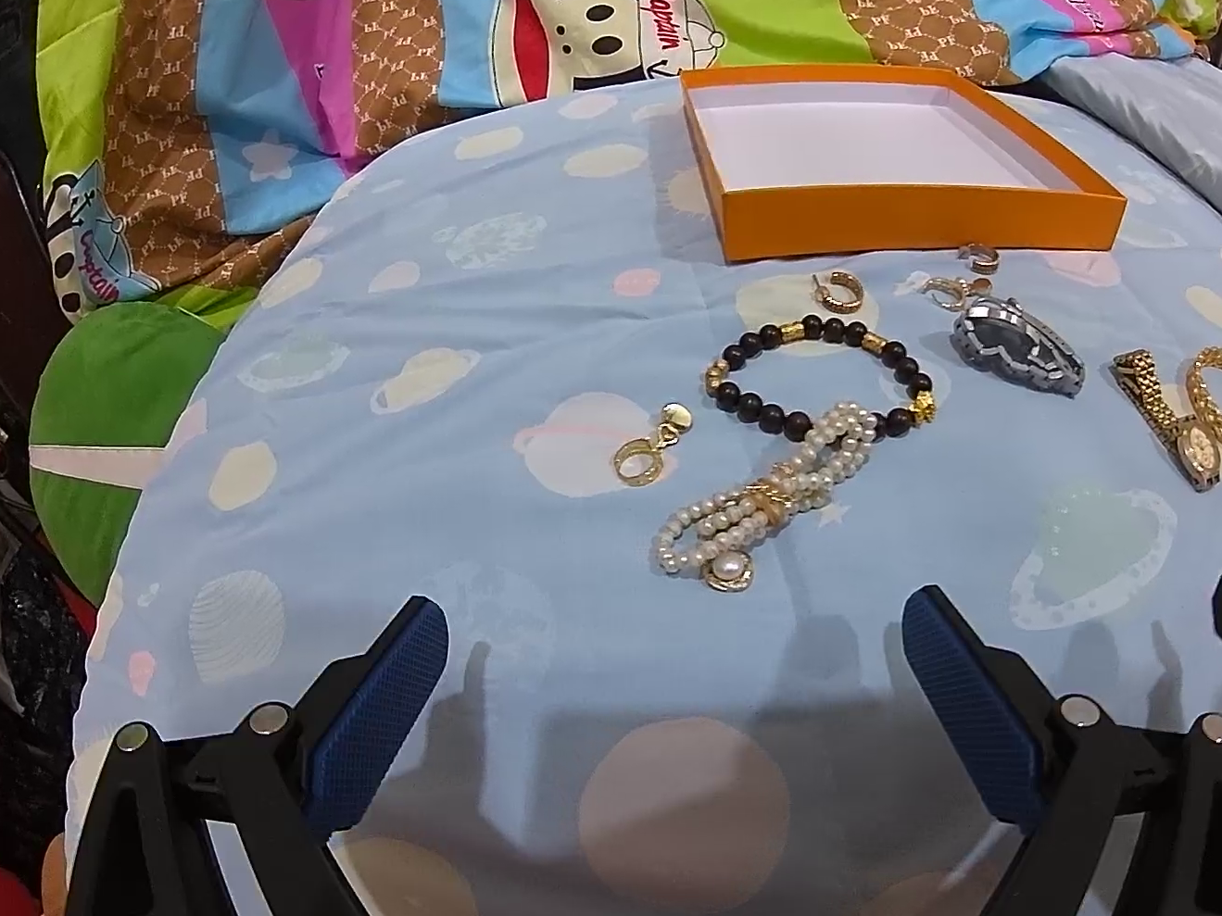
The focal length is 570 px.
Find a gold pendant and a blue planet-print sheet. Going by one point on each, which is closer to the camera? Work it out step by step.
Gold pendant: pixel (652, 445), depth ≈ 17.2 cm
Blue planet-print sheet: pixel (485, 348), depth ≈ 21.1 cm
Comparison: 17.2 < 21.1
Answer: gold pendant
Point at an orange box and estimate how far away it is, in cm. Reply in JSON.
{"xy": [912, 214], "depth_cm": 20.9}
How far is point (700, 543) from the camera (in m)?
0.148
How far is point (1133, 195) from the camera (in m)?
0.257
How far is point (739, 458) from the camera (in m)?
0.166
